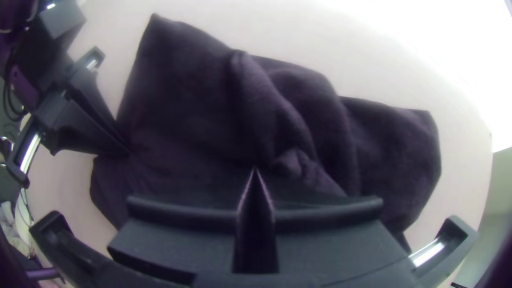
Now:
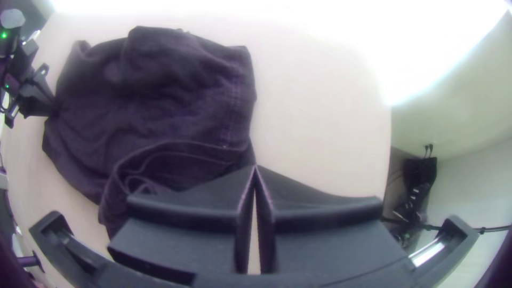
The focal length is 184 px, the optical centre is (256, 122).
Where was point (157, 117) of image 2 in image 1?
hidden
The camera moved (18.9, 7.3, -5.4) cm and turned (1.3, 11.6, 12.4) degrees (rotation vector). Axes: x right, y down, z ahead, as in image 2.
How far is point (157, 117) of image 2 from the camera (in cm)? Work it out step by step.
In image 1: hidden, so can't triangulate
Depth ~ 17.4 cm
